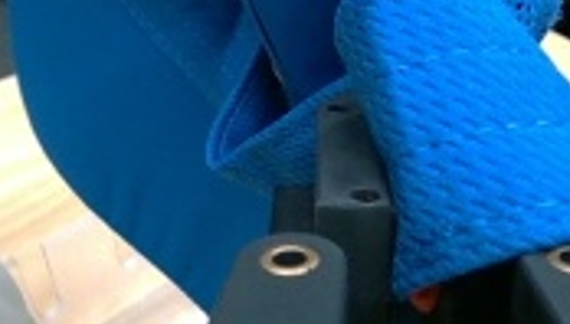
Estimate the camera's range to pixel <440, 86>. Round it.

3 in

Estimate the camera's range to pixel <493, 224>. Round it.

3 in

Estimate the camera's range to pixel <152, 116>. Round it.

7 in

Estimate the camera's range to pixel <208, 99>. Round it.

7 in

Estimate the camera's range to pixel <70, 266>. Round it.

14 in

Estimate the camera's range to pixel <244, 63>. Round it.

6 in

